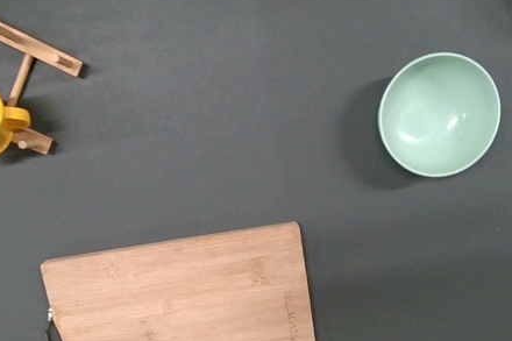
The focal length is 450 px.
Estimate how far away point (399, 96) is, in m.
0.529
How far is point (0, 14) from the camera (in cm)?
52.7
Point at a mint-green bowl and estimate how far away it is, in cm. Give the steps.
Location: (440, 107)
Opposite edges: (398, 73), (481, 156)
Span in pixels = sqrt((481 - 398)**2 + (156 - 73)**2) = 117 px
Real span ~ 13.4 cm
Depth = focal length * real span / span in pixels = 450 * 13.4 / 117 = 51.5 cm
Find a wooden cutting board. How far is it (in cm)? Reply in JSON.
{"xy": [184, 327], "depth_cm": 58.3}
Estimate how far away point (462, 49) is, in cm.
53.4
